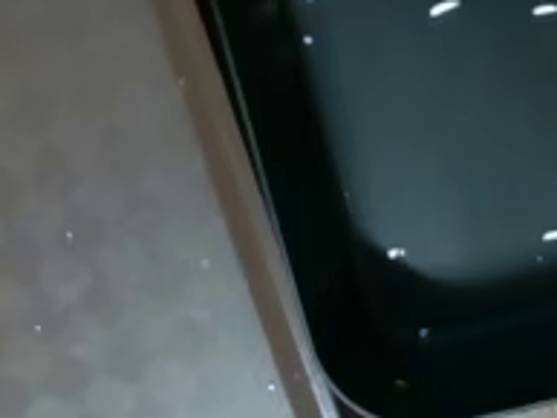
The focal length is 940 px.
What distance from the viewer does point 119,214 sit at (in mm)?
254

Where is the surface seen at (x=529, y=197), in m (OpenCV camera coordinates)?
(0.064, -0.003, 0.233)

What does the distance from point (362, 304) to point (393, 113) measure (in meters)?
0.05

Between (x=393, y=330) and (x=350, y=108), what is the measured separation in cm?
5.9

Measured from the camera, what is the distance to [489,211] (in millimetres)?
235

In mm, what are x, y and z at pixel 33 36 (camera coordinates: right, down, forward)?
(-61, -44, 252)

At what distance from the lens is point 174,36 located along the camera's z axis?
244 millimetres

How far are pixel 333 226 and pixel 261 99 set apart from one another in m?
0.04

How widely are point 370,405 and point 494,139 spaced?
74 millimetres

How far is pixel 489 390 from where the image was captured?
214 mm

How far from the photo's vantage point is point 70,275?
25.9 centimetres

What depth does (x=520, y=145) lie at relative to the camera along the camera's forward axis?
0.23m

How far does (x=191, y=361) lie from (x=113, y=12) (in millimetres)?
93

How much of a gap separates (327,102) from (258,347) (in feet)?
0.22

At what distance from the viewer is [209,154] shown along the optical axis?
24.7 cm

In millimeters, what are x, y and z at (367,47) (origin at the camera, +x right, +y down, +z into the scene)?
(23, -41, 236)

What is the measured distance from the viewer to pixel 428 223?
9.40 inches

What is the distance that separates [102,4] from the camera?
24.7 centimetres
